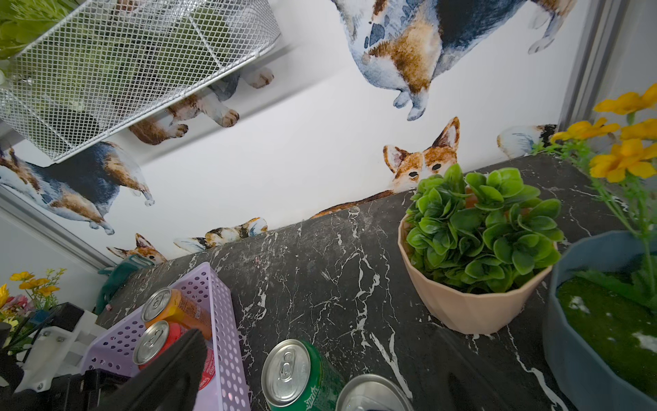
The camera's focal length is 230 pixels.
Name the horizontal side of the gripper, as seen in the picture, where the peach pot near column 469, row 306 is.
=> right
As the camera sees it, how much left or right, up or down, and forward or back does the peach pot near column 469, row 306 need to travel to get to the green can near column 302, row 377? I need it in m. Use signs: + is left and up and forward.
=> (+0.157, -0.068, +0.010)
